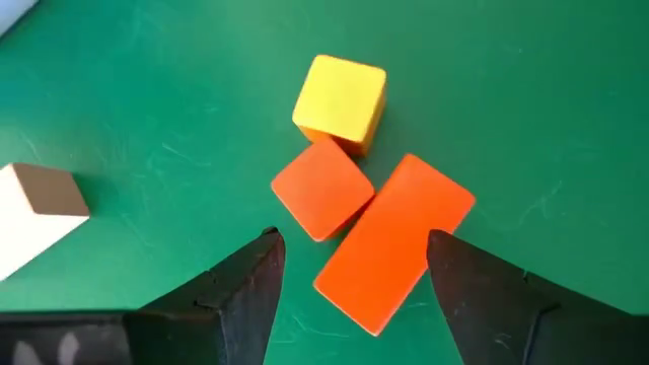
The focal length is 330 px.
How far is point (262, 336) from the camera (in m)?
0.083
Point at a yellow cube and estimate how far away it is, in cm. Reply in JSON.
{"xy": [341, 97], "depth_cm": 11.9}
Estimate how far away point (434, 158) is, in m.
0.144
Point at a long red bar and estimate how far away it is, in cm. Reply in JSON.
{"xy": [393, 243], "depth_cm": 11.4}
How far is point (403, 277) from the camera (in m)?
0.113
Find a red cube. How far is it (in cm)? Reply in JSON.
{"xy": [321, 189], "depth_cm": 11.9}
